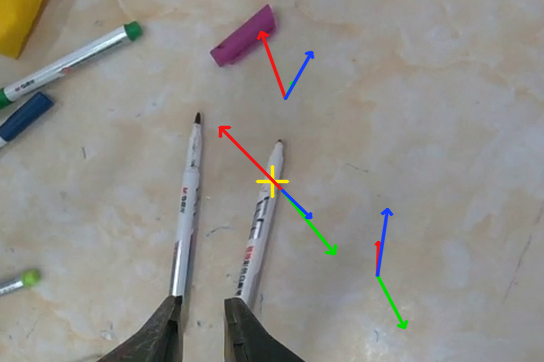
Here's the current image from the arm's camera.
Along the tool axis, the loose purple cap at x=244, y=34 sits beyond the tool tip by 6.8 inches.
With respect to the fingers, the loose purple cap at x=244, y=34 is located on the right.
